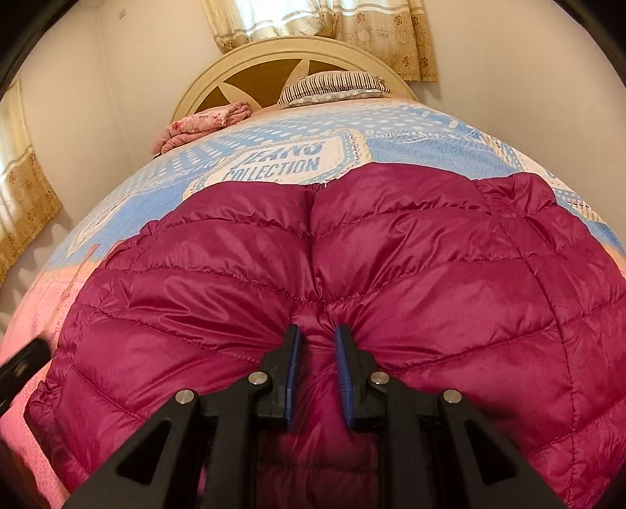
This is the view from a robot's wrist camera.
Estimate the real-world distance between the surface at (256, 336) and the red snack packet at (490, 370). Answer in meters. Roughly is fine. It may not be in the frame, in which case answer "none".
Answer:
none
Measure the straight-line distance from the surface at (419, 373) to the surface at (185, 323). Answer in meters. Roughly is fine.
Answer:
0.11
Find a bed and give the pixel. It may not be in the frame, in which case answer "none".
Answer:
(411, 129)
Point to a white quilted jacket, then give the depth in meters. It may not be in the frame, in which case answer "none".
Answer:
none
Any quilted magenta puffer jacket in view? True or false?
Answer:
True.
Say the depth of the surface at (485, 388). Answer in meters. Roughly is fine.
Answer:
0.07
